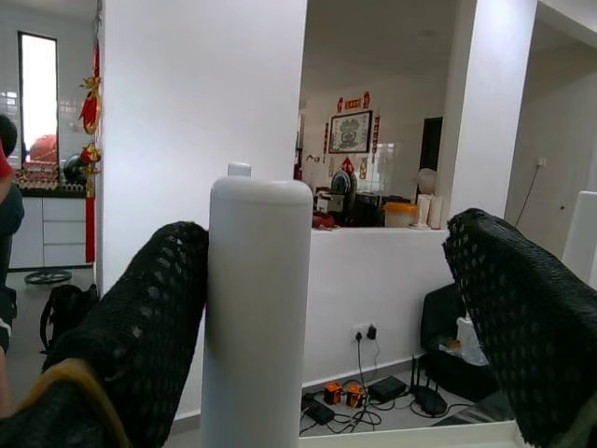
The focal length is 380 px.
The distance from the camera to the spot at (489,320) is 78 millimeters.
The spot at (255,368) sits 91 millimeters from the camera.
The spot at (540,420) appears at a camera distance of 65 millimeters.
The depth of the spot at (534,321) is 65 millimeters.
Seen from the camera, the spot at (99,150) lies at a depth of 1123 millimeters.
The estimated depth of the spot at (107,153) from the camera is 1122 millimeters.
